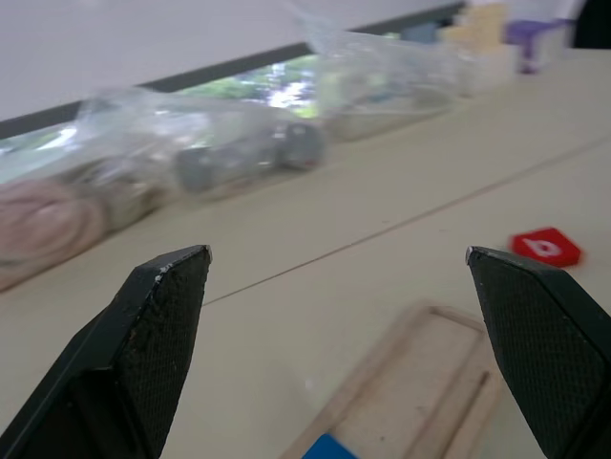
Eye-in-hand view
Not the pixel distance, the real one: how far is the point at (357,109) from the tray at pixel (430,383)?
The distance is about 12.6 inches.
the point at (289,392) vs the point at (142,384), which is further away
The point at (289,392) is farther.
What distance separates the tray at pixel (430,383) from the camera?
The tray at pixel (430,383) sits about 6.4 inches away.
